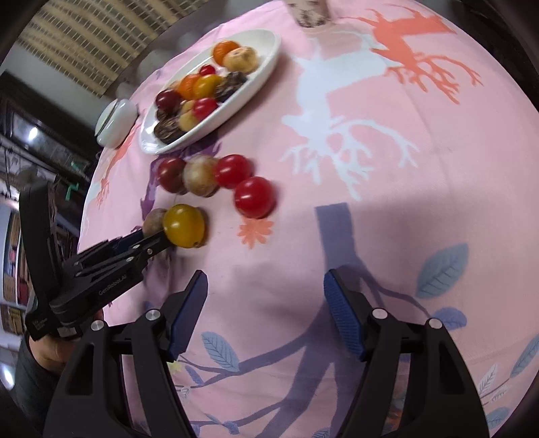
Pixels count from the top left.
the on-screen vertical direction for getting the plate at (264, 41) to the bright red tomato at (253, 195) is down
the on-screen vertical direction for getting the bright red tomato at (253, 195) to the yellow-orange tomato at (186, 86) is up
Pushing the plate at (264, 41) to the bright red tomato at (253, 195) moves it, in depth from the camera, closer
Camera depth of the yellow-orange tomato at (186, 86) relative to the bright red tomato at (253, 195): farther.
